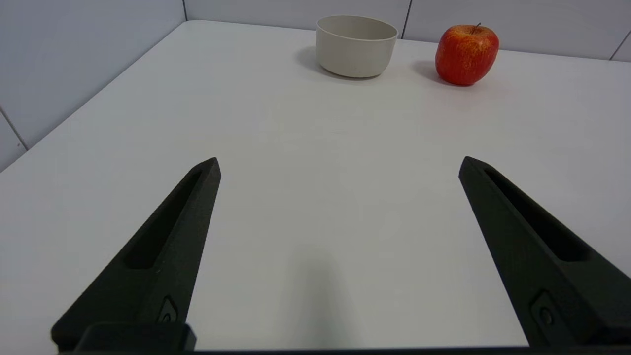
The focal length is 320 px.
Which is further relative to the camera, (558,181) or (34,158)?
(558,181)

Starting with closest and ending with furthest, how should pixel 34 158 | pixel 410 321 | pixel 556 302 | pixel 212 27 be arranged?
pixel 556 302 < pixel 410 321 < pixel 34 158 < pixel 212 27

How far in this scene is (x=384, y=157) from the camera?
12.04 inches

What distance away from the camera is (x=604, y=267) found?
2.85 inches

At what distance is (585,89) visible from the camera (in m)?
0.480

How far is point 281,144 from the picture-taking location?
1.008 feet

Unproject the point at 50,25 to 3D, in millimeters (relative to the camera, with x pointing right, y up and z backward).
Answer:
(-250, 145, -292)

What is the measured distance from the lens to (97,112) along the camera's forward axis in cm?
32.5

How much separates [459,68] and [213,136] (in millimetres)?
333

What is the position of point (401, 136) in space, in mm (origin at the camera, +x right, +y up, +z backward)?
(85, 48, -336)

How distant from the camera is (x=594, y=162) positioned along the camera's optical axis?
1.085 feet

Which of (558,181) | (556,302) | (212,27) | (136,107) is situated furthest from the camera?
(212,27)

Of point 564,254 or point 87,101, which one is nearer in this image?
point 564,254

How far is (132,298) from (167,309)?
1.0 cm

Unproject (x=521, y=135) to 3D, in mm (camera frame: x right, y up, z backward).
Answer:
(229, 52, -359)

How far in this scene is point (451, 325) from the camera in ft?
0.608

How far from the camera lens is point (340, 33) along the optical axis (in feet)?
1.561

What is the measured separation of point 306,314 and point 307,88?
29.5 centimetres

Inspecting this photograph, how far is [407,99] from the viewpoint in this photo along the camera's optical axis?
0.403 meters

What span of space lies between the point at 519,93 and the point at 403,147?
25.5cm

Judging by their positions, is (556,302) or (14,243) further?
(14,243)

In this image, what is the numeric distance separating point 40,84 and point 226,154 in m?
0.182

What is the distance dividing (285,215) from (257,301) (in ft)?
0.230
